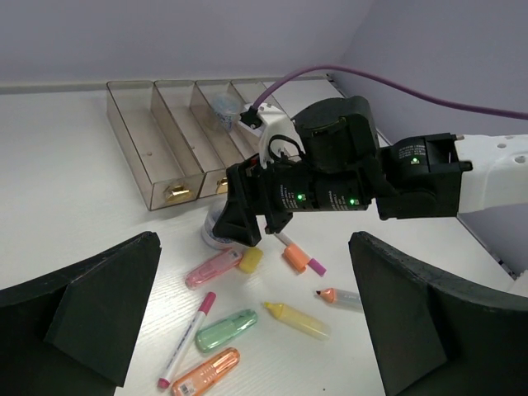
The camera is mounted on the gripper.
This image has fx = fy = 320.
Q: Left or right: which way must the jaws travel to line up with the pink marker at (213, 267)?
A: left
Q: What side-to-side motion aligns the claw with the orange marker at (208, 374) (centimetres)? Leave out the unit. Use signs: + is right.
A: -6.0
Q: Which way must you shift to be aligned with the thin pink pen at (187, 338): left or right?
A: left
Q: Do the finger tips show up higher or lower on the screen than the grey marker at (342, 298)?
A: higher
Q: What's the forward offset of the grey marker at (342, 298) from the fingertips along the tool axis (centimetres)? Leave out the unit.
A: 11.4
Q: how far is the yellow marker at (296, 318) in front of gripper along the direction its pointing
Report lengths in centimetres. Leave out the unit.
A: 7.2
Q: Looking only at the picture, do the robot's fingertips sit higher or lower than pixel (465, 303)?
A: higher
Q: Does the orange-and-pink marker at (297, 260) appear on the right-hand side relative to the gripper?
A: yes
